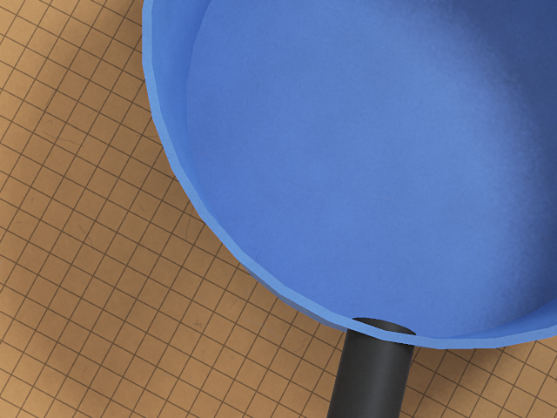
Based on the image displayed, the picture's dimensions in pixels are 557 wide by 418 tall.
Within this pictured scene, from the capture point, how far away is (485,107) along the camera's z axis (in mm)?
531

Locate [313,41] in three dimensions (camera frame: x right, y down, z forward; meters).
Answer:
(0.014, -0.067, 0.535)

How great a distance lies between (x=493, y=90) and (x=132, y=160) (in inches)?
5.78

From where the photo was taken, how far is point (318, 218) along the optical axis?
527 mm

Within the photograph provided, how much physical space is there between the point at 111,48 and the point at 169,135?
131 millimetres

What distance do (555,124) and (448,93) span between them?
4.4cm

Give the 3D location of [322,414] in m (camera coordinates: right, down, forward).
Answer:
(0.017, 0.080, 0.521)

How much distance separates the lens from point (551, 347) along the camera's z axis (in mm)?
524

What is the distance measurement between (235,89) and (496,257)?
0.404 feet

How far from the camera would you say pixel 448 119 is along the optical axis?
53.1 centimetres

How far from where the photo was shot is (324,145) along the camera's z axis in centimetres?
53.0

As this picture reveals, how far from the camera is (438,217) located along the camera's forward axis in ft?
1.73

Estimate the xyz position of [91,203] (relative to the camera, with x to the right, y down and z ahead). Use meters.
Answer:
(-0.075, -0.002, 0.532)

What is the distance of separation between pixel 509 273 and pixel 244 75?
0.430 ft

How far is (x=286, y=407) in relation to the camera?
522mm

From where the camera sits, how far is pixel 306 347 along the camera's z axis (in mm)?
525

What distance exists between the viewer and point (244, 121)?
0.53 meters

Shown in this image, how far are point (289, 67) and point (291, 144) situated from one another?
31mm
